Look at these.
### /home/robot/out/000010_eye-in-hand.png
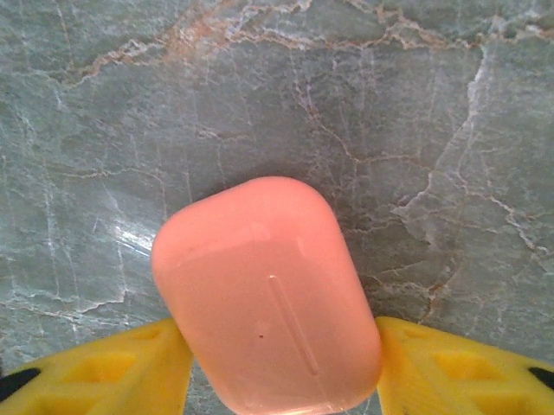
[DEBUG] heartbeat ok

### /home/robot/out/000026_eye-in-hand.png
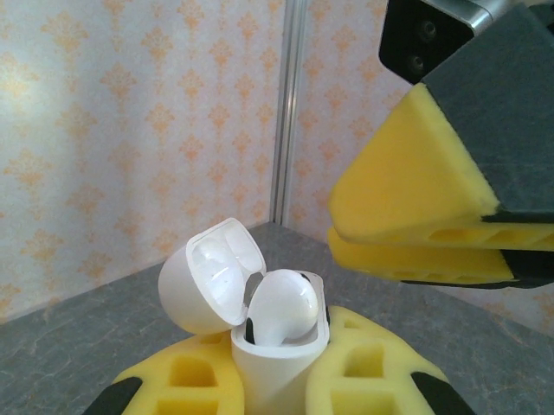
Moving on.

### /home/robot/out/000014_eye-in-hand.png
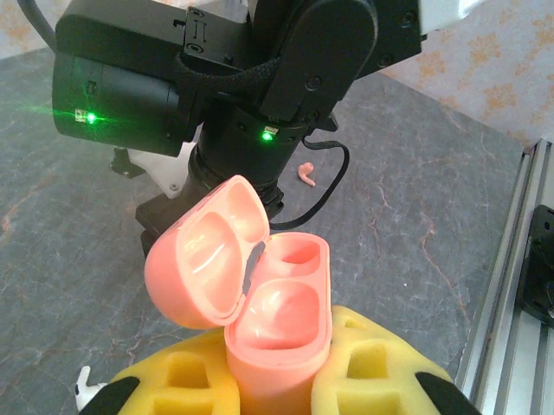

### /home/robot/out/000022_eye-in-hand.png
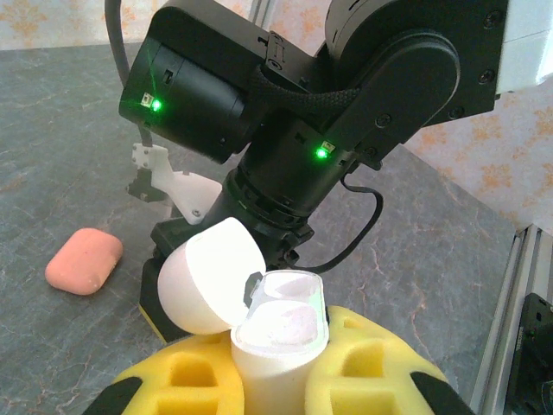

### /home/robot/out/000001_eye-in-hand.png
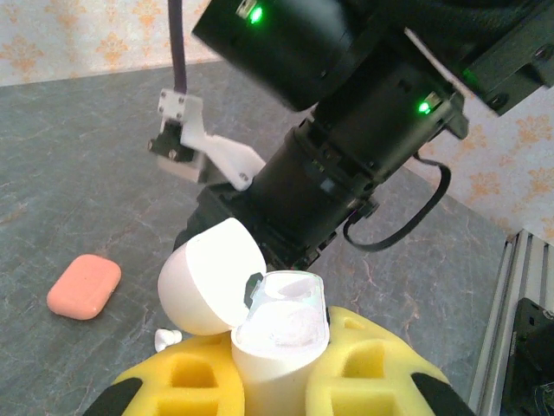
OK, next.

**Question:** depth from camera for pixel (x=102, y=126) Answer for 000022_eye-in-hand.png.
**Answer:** Looks like 16.8 inches.

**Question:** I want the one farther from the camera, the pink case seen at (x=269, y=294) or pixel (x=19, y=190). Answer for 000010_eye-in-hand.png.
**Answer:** Pixel (x=19, y=190) lies farther out.

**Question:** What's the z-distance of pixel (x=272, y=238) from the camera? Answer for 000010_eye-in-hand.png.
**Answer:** It's 2.7 inches away.

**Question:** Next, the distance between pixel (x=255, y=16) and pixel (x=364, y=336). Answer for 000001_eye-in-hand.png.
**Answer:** Roughly 4.5 inches.

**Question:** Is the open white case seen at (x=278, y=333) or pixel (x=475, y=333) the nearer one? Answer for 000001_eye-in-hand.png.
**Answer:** The open white case seen at (x=278, y=333) is closest.

